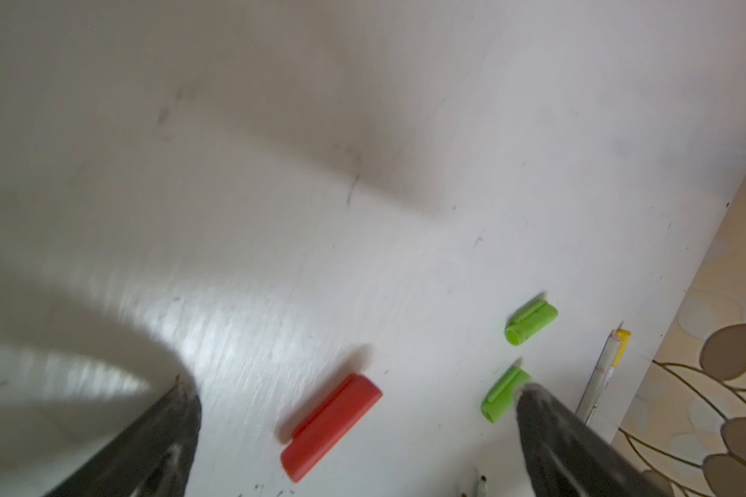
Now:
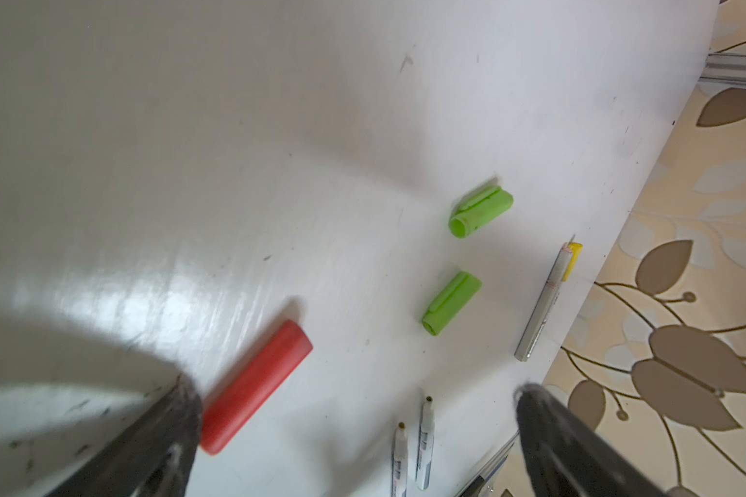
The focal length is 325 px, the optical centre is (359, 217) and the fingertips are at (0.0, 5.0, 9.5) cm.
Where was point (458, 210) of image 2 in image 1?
[512, 322]
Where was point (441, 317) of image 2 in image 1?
[497, 407]
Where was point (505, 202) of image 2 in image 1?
[550, 314]
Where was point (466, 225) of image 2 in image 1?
[518, 336]
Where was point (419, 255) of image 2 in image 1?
[479, 355]
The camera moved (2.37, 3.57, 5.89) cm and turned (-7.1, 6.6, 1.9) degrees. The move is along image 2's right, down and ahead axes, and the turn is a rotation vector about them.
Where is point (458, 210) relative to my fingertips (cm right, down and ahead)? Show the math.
In image 1: (512, 322)
Lens distortion: small, but non-square pixels can throw off triangulation
Depth ≈ 15.9 cm
Right of the camera = (x − centre x) × depth ÷ focal length = (458 − 359) × 15.9 ÷ 325 = 4.8 cm
Down from the camera = (y − centre y) × depth ÷ focal length = (210 − 217) × 15.9 ÷ 325 = -0.3 cm
Offset = (right, down, depth) − fingertips = (4.8, -0.3, 15.9) − (0.0, 5.0, 9.5) = (4.8, -5.3, 6.4) cm
Between the fingers? no
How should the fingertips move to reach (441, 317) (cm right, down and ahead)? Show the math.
In image 1: (497, 407)
Lens distortion: small, but non-square pixels can throw off triangulation
Depth ≈ 17.5 cm
Right of the camera ≈ 4.4 cm
Down from the camera ≈ 5.1 cm
Offset = (right, down, depth) − fingertips = (4.4, 5.1, 17.5) − (0.0, 5.0, 9.5) = (4.4, 0.1, 8.0) cm
Between the fingers? no
